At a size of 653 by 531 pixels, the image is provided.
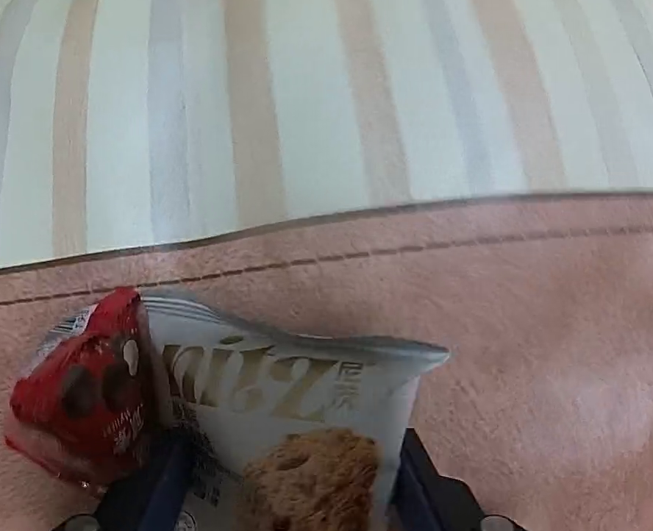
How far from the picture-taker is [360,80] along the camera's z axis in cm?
15.1

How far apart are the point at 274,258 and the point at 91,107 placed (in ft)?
0.318

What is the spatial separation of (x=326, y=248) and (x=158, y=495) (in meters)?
0.086

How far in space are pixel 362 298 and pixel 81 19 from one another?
0.585 feet

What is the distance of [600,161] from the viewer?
0.460 feet

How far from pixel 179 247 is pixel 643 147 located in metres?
0.176

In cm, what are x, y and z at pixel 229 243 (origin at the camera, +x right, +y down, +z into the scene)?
(-3.0, -0.7, 14.0)

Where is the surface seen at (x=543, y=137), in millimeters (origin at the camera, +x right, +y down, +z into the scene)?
(76, -46, 142)

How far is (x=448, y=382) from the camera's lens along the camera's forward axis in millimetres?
132

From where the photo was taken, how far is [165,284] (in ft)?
0.452

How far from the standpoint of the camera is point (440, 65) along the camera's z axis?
149mm

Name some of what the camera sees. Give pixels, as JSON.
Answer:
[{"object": "grey cookie packet", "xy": [291, 470]}, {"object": "red snack packet", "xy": [85, 404]}]

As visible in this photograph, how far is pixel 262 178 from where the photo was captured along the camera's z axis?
0.145 meters

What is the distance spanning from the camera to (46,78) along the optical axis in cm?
15.7

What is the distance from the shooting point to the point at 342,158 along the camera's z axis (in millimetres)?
145
